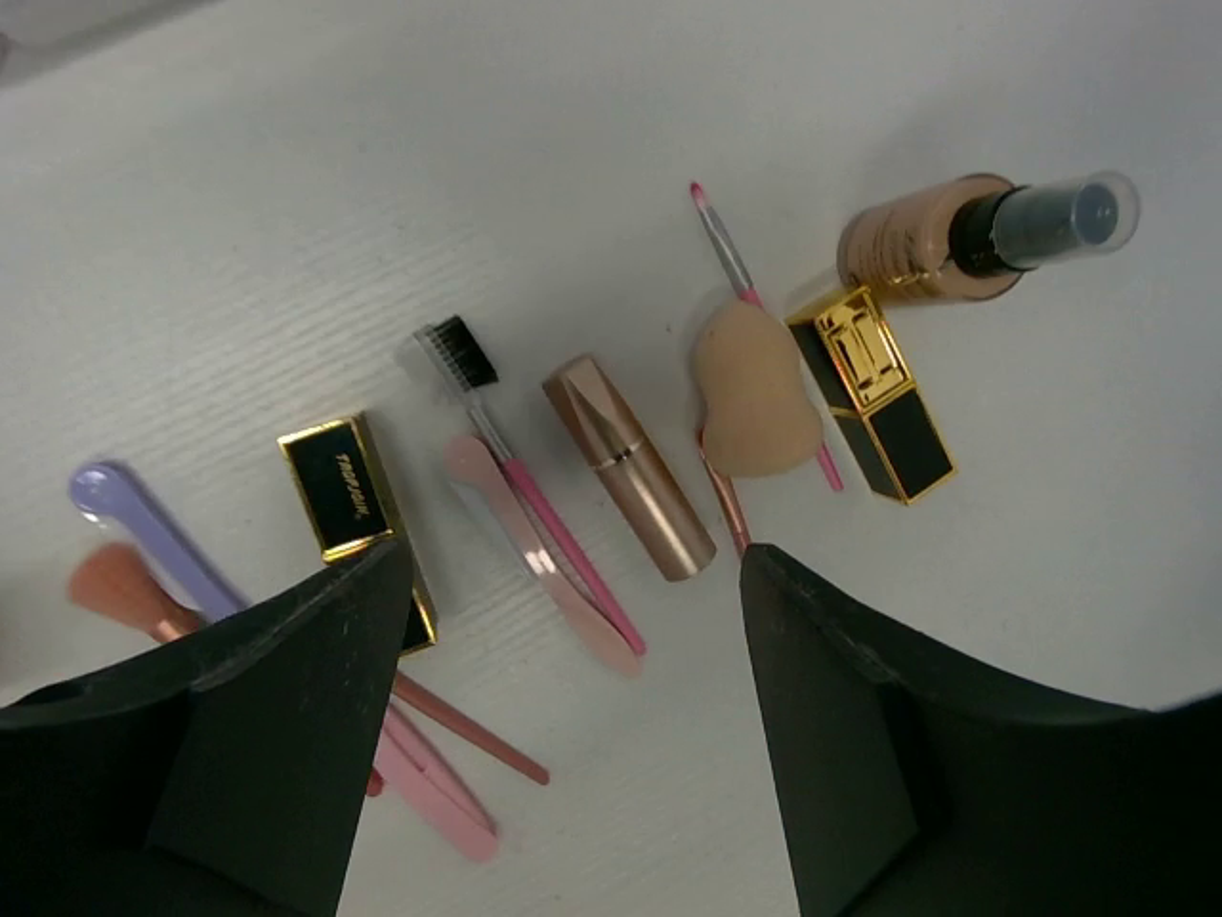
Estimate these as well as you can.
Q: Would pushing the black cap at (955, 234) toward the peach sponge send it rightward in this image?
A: no
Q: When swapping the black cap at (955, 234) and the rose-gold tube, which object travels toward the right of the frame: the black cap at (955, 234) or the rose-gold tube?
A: the rose-gold tube
